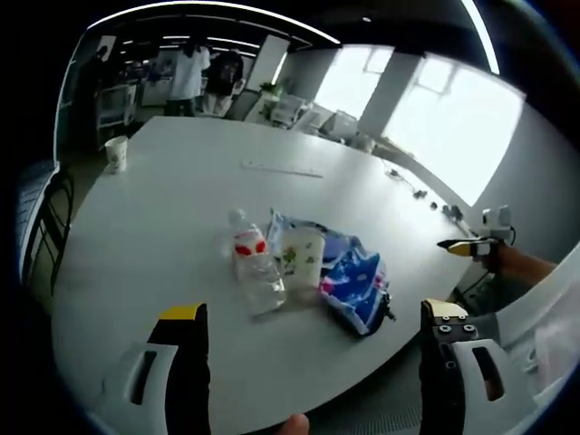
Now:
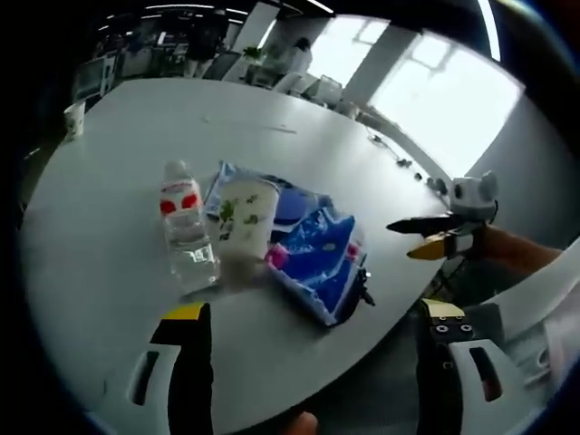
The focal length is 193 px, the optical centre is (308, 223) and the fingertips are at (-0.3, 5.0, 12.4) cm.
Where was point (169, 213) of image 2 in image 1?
[246, 255]
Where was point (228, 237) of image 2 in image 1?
[293, 273]
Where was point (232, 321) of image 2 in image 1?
[291, 332]
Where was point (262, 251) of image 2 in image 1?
[317, 282]
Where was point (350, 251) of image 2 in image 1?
[376, 280]
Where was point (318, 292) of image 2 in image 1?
[356, 309]
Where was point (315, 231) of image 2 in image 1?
[350, 265]
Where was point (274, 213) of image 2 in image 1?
[322, 254]
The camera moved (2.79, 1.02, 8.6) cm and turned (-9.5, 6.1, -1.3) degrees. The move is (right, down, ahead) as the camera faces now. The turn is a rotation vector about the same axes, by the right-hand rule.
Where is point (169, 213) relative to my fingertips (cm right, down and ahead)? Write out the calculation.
Same point in image 1: (246, 255)
Lens distortion: too large to triangulate
Estimated depth ≈ 15.3 cm
Right of the camera ≈ -13.7 cm
Down from the camera ≈ -1.0 cm
Offset = (right, down, depth) − fingertips = (-13.7, -1.0, 15.3) − (-0.3, 5.0, 12.4) = (-13.4, -6.0, 2.9) cm
Is that point where the fingertips would close? no
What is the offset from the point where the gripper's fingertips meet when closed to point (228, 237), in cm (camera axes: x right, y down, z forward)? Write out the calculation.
Same point in image 1: (293, 273)
Lens distortion: too large to triangulate
Estimated depth ≈ 17.4 cm
Right of the camera ≈ -7.7 cm
Down from the camera ≈ 1.4 cm
Offset = (right, down, depth) − fingertips = (-7.7, 1.4, 17.4) − (-0.3, 5.0, 12.4) = (-7.4, -3.6, 5.0) cm
Is that point where the fingertips would close? no
